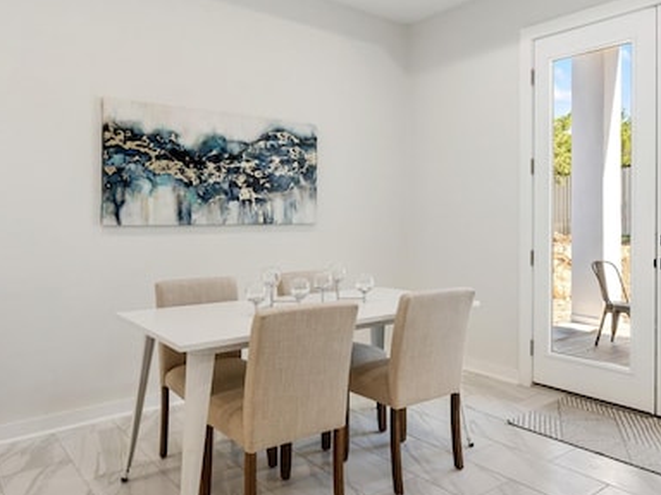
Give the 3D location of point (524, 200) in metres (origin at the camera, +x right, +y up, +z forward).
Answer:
(1.38, 0.34, 3.94)

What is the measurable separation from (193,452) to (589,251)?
2760mm

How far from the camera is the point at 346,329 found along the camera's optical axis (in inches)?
87.0

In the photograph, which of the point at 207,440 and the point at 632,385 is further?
the point at 632,385

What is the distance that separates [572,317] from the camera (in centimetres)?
375

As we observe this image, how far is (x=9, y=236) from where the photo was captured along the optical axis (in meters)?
3.17

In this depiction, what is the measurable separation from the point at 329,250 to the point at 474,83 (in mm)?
1734

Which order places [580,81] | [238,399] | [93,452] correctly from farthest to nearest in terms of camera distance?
1. [580,81]
2. [93,452]
3. [238,399]

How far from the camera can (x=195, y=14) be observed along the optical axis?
3722 mm

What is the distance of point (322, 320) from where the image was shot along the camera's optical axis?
2127 millimetres

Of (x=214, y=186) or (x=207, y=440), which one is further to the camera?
(x=214, y=186)

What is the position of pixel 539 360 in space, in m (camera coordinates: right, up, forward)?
(1.47, -0.79, 3.93)

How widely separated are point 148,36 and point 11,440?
8.01ft

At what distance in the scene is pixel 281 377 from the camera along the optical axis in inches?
83.0

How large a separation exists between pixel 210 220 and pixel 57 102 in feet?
3.74

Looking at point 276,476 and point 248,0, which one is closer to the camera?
point 276,476

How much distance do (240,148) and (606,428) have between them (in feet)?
9.45

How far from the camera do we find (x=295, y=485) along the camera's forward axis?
2.64 m

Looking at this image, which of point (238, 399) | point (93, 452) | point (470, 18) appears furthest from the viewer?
point (470, 18)

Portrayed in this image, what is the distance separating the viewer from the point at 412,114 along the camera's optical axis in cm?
488

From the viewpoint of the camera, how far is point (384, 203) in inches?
190

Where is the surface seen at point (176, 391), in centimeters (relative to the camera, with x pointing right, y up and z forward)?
(-69, -64, 264)

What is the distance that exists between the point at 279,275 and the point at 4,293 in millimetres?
1467
